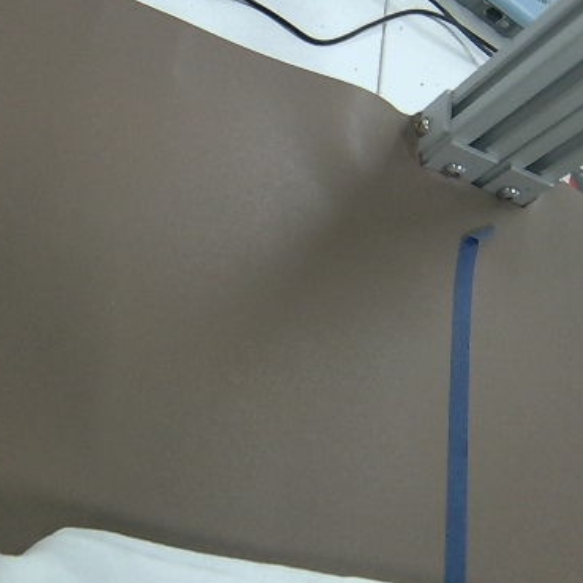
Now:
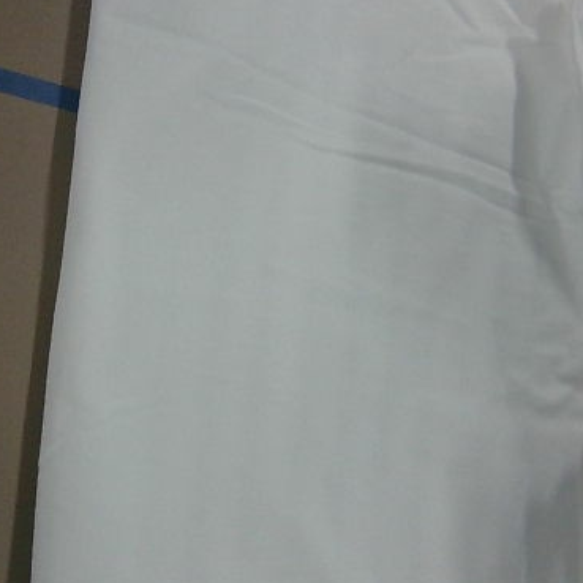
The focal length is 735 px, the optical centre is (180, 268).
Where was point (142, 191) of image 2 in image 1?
out of view
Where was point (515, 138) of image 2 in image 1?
out of view
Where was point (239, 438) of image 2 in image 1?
out of view
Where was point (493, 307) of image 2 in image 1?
out of view
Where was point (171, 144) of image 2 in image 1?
out of view
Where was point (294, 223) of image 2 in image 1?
out of view
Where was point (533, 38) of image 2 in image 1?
out of view
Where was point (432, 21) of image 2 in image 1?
out of view
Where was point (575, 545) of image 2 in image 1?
out of view
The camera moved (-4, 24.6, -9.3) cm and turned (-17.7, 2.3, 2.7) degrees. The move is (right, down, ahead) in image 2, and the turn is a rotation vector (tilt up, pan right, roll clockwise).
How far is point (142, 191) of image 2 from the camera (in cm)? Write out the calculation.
Match in image 1: out of view, so can't triangulate
Depth by eye ≈ 30.8 cm
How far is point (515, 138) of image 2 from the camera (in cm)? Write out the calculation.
Match in image 1: out of view, so can't triangulate
Depth by eye ≈ 39.5 cm
